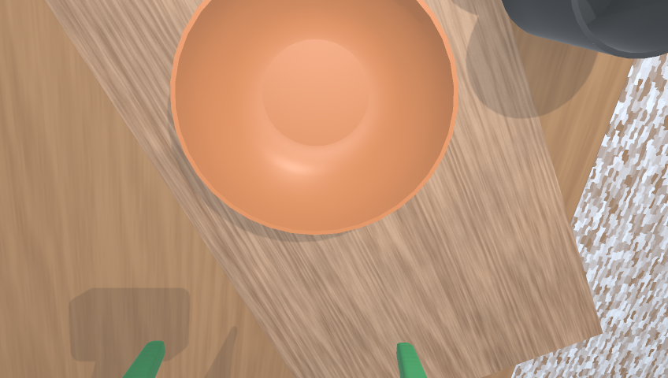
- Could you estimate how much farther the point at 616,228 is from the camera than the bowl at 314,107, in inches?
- 40.3 inches.
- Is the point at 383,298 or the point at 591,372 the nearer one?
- The point at 383,298.
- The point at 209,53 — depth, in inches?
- 12.4 inches.
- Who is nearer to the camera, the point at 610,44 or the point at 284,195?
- The point at 610,44.
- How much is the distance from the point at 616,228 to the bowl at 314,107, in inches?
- 52.0 inches.
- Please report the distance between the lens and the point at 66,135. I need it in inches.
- 14.2 inches.
